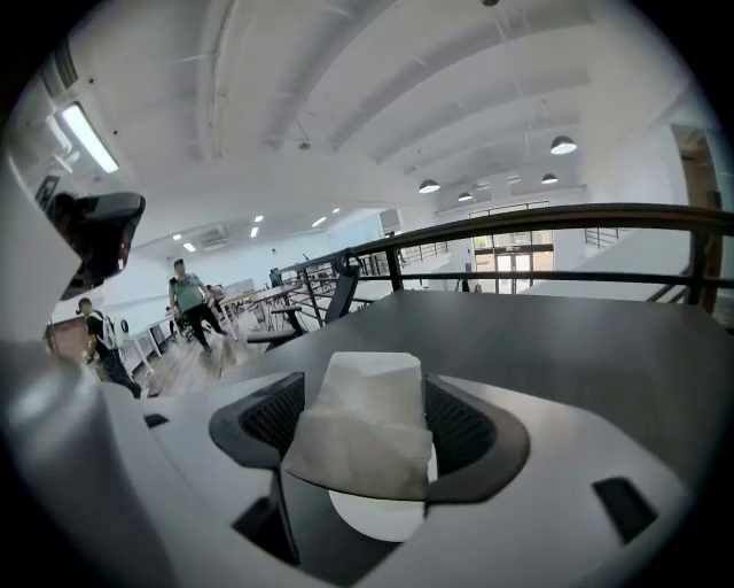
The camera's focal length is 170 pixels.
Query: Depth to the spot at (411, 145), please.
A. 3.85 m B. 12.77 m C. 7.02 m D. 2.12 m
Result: A
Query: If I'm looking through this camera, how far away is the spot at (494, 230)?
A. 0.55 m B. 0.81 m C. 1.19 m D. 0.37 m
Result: A
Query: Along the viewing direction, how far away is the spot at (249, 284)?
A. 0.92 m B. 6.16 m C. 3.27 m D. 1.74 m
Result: C
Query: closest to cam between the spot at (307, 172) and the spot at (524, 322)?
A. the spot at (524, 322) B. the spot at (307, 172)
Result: A
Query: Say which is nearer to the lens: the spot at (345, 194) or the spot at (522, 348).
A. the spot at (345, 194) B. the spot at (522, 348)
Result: B
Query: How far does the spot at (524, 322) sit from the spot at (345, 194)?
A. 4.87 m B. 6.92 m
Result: A
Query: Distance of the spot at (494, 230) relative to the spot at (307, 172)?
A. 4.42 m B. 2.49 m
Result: A
